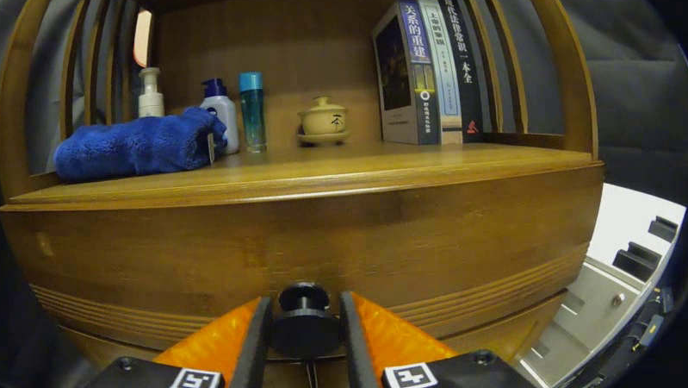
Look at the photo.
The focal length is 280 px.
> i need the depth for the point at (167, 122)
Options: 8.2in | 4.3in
8.2in
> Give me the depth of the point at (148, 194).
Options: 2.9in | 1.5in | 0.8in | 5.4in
5.4in
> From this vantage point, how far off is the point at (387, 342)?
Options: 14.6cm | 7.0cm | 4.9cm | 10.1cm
10.1cm
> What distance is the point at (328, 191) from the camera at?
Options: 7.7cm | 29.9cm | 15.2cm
15.2cm
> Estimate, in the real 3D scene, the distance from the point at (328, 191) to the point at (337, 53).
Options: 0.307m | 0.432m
0.432m
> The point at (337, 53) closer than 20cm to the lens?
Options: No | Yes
No
